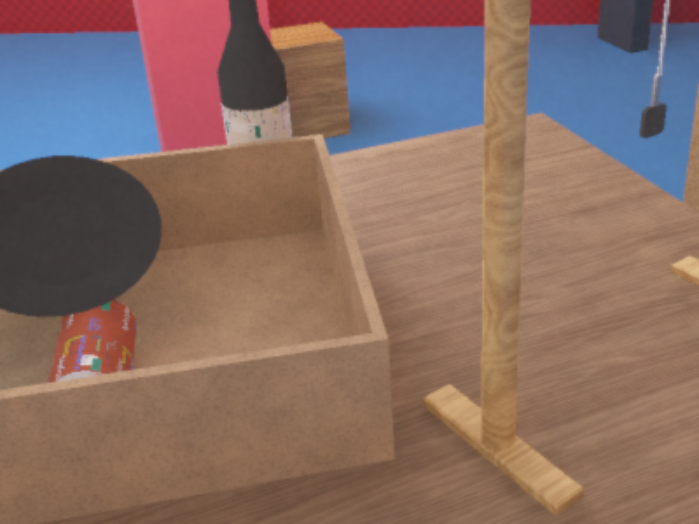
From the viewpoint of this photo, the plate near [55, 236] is 85.6 cm away.
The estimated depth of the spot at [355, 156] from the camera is 122.2 cm.
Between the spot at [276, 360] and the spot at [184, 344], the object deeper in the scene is the spot at [184, 344].
